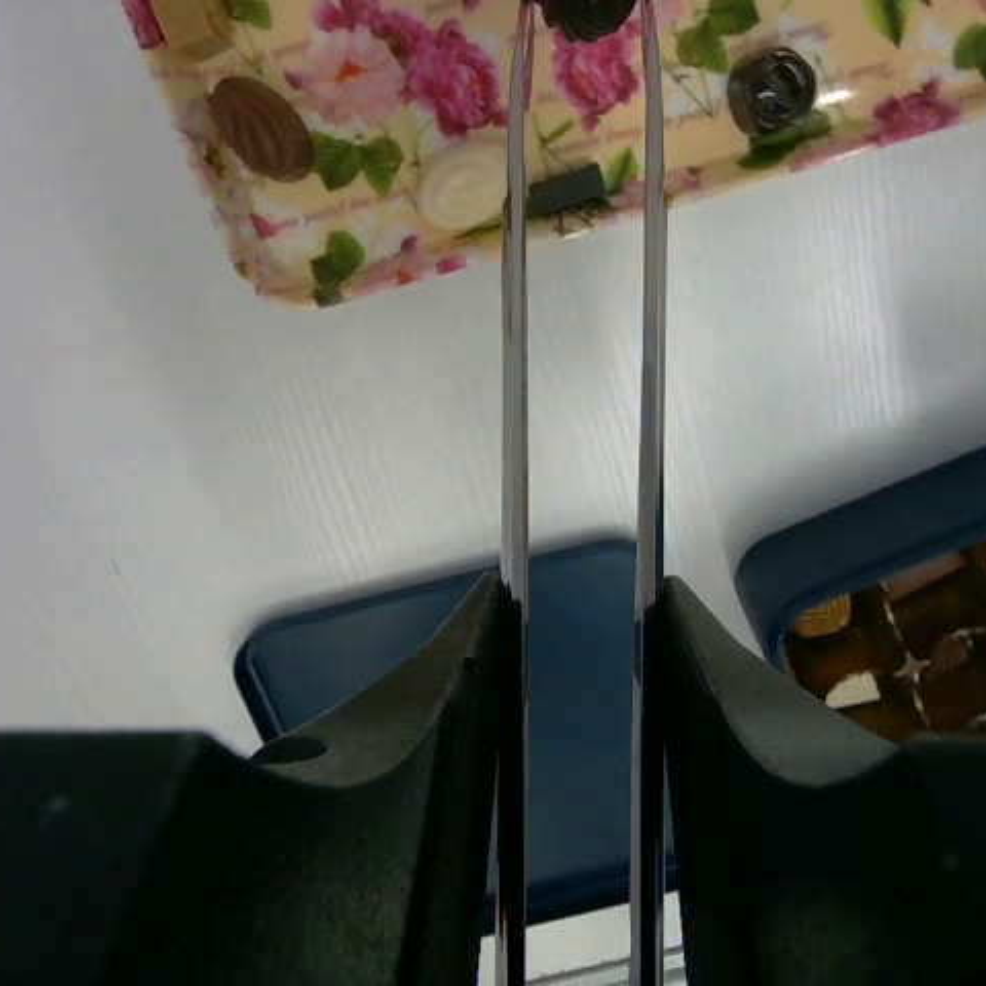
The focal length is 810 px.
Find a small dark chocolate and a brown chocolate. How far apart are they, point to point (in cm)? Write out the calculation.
Small dark chocolate: at (773, 83), depth ≈ 26.2 cm
Brown chocolate: at (257, 122), depth ≈ 25.6 cm
Gap across the image ≈ 16.7 cm
Depth gap = 26.2 - 25.6 = 0.6 cm
Distance = sqrt(gap across the image^2 + depth gap^2) = sqrt(16.7^2 + 0.6^2) = 16.7 cm
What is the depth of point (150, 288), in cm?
28.9
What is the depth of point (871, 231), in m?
0.30
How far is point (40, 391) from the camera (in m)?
0.30
